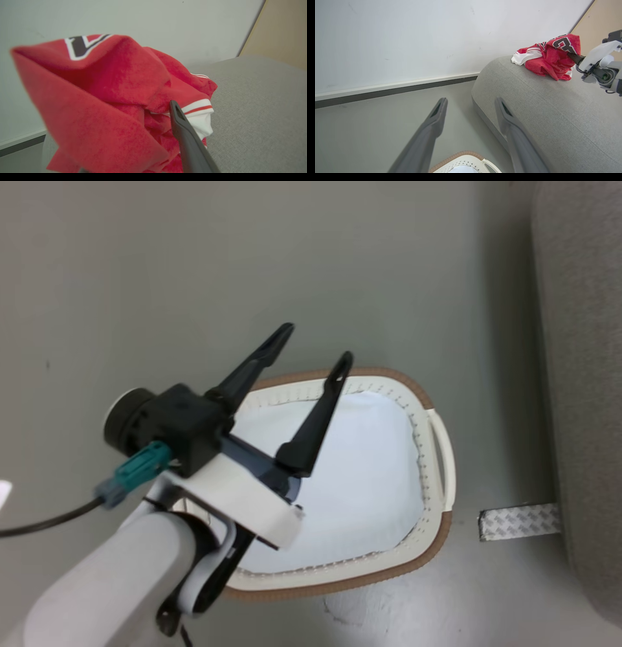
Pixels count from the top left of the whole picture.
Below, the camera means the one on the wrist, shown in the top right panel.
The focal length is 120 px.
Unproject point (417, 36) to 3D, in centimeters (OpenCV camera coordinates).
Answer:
(-21.4, -22.5, 47.3)

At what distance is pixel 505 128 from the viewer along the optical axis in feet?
0.265

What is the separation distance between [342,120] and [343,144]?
10.8 cm

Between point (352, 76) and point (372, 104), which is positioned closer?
point (352, 76)

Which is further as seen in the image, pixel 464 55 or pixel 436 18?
pixel 464 55

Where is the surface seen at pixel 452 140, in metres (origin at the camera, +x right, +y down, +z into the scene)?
(-0.074, 0.214, 0.515)

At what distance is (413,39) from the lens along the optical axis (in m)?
0.472

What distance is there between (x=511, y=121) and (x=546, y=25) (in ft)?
3.891

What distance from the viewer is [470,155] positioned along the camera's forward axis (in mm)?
349

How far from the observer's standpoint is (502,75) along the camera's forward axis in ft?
1.476

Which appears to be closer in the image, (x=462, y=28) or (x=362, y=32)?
(x=362, y=32)

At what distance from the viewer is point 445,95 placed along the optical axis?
70.0cm

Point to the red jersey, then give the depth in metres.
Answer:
(545, 60), 0.392 metres

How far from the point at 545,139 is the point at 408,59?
1.989 ft

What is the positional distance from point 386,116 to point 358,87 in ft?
0.556

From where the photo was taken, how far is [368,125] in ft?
1.468

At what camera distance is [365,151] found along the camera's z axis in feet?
1.255

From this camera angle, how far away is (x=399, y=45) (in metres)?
0.459
